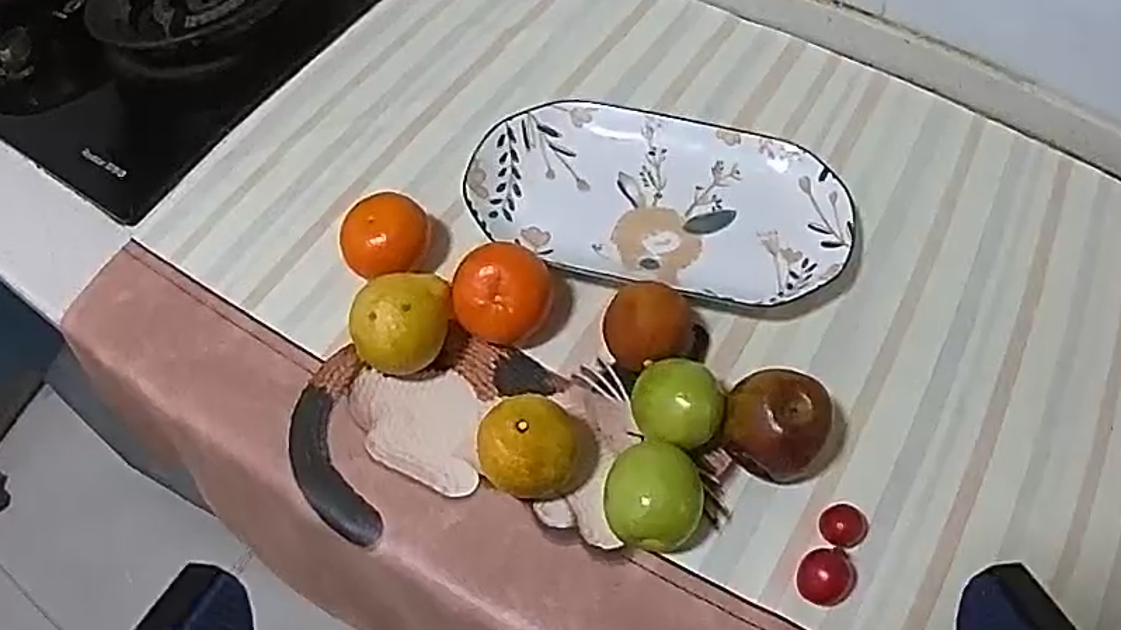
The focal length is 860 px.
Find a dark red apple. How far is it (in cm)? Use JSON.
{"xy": [777, 424], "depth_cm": 47.7}
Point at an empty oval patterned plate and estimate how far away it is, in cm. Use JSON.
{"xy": [777, 206], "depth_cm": 62.2}
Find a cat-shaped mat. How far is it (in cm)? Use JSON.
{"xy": [415, 438], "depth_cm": 52.8}
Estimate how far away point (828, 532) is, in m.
0.481
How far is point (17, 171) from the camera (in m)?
0.665
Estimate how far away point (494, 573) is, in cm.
48.1
